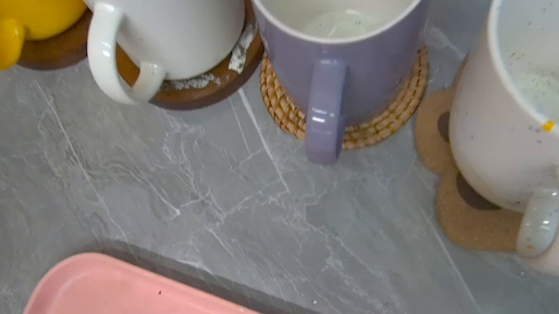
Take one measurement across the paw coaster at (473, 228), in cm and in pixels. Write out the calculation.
True span ≈ 9.3 cm
Edge pixels: (418, 104), (498, 252)
Apparent span = √((498 - 418)² + (252 - 104)²) = 168 px
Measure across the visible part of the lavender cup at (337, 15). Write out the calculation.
True span ≈ 7.5 cm
Edge pixels: (259, 27), (429, 2)
Apparent span = √((429 - 259)² + (27 - 2)²) = 172 px
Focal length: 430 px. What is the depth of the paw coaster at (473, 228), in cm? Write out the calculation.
Depth = focal length × true span / apparent span = 430 × 9.3 / 168 = 23.8 cm
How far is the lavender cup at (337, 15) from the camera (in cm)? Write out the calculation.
Depth = focal length × true span / apparent span = 430 × 7.5 / 172 = 18.8 cm
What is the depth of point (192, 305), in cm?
25.1
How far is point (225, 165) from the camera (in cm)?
27.5
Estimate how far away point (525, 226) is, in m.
0.196
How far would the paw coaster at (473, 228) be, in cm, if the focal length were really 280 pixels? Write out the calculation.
Depth = focal length × true span / apparent span = 280 × 9.3 / 168 = 15.5 cm
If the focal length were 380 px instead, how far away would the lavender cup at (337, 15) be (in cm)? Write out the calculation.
Depth = focal length × true span / apparent span = 380 × 7.5 / 172 = 16.6 cm
